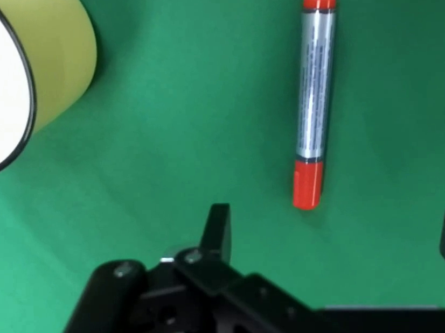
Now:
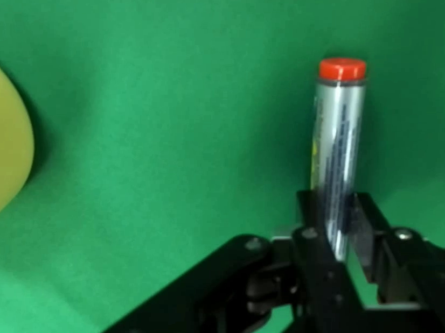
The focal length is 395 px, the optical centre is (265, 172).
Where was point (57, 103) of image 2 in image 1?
[115, 27]
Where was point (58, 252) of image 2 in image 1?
[105, 150]
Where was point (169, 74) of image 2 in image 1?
[199, 9]
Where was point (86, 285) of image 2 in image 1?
[123, 179]
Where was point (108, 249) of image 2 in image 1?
[142, 148]
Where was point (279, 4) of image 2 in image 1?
out of view
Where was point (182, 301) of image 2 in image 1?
on the gripper
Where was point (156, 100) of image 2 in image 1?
[187, 29]
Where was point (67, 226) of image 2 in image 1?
[113, 128]
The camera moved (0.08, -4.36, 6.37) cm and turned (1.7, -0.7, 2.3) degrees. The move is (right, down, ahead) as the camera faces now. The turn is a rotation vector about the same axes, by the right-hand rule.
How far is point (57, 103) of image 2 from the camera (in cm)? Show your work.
In image 1: (115, 27)
Lens distortion: small
Corrected for the turn = (115, 27) rotated by (-1.7, 0.7, -2.3) degrees = (117, 47)
Shift in x = 117 - 57 = 60 px
Pixels from centre = 117 - 265 = -148 px
Depth = (focal length · move right - pixels from centre · move ahead) / shift = (395 · 0.08 - (-148) · 6.37) / 60 = (31.6 - (-942.76)) / 60 = 974.36 / 60 = 16.2 cm
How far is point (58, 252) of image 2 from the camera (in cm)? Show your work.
In image 1: (105, 150)
Lens distortion: small
Corrected for the turn = (105, 150) rotated by (-1.7, 0.7, -2.3) degrees = (110, 168)
Shift in y = 168 - 252 = -84 px
Pixels from centre = 168 - 172 = -4 px
Depth = (focal length · move down - pixels from centre · move ahead) / shift = (395 · (-4.36) - (-4) · 6.37) / (-84) = (-1722.2 - (-25.48)) / (-84) = -1696.72 / (-84) = 20.2 cm
